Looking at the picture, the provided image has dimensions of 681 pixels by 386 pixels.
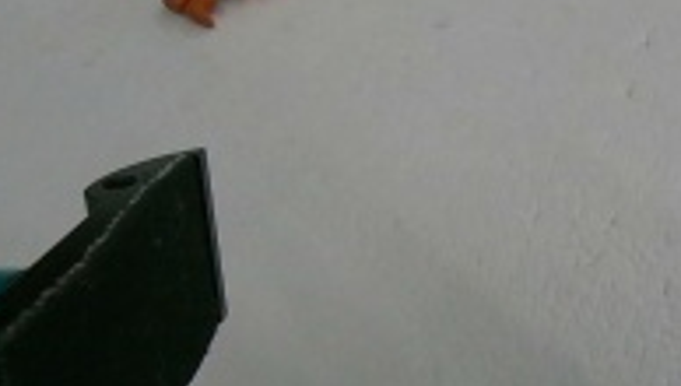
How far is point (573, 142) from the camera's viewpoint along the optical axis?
0.572 ft

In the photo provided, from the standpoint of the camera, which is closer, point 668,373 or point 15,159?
point 668,373

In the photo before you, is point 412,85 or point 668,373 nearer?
point 668,373

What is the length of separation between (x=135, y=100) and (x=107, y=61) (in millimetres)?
18

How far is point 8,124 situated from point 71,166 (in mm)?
24

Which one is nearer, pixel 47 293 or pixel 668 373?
pixel 47 293

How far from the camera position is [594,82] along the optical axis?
7.26 inches

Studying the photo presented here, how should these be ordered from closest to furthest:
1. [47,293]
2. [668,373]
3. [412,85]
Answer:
[47,293], [668,373], [412,85]

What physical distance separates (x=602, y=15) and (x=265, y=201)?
0.103 m

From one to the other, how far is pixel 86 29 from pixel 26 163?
4.6 cm

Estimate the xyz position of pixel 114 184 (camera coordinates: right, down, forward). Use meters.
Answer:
(-0.024, -0.001, 0.090)

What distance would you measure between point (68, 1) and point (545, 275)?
0.157 meters

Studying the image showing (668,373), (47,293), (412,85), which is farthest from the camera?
(412,85)

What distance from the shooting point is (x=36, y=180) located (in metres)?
0.190

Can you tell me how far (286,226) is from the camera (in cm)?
17.2

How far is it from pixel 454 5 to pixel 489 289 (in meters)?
0.089

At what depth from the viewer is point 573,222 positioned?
0.161 metres

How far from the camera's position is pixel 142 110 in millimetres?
199

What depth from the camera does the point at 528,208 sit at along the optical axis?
16.5 centimetres

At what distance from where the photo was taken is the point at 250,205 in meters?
0.177

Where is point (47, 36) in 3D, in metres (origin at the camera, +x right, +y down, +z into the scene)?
(-0.078, -0.043, 0.220)

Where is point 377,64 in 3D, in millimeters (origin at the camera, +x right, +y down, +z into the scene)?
(10, -33, 197)

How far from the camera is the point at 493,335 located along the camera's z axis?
14.9 centimetres
